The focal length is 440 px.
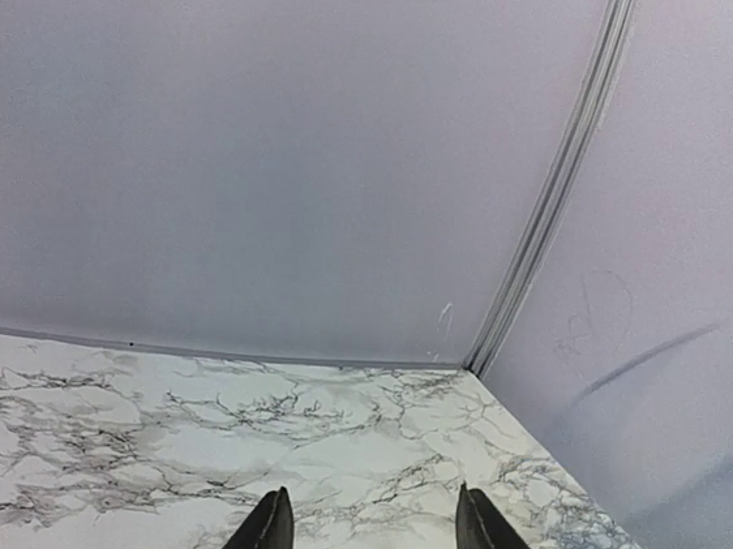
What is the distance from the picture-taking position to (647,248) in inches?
19.99

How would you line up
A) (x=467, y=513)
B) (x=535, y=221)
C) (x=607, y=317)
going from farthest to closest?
(x=535, y=221)
(x=607, y=317)
(x=467, y=513)

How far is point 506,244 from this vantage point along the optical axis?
0.661 meters

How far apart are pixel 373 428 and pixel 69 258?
390 mm

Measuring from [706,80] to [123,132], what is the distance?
0.715 m

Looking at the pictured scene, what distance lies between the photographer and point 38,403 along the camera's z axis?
1.045 ft

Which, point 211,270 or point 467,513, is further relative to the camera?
point 211,270

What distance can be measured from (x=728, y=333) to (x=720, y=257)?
92 millimetres

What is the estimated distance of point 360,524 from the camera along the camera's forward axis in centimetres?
34.0

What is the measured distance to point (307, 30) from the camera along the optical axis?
1.371ft

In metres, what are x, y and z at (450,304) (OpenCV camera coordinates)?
(0.128, 0.045, 0.661)

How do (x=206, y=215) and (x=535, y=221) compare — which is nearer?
(x=206, y=215)

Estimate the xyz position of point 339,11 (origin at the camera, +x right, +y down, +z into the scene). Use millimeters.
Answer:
(-30, -287, 422)

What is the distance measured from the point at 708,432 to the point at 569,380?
22.7 cm

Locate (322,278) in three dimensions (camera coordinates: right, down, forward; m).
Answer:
(-0.055, 0.005, 0.551)

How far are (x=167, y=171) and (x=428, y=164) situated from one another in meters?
0.314

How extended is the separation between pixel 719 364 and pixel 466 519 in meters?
0.508

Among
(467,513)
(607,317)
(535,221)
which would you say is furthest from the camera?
(535,221)

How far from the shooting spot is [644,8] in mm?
514

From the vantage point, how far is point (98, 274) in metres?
0.429

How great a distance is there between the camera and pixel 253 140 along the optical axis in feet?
1.465

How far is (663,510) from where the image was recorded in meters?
0.411

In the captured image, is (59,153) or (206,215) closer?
(59,153)
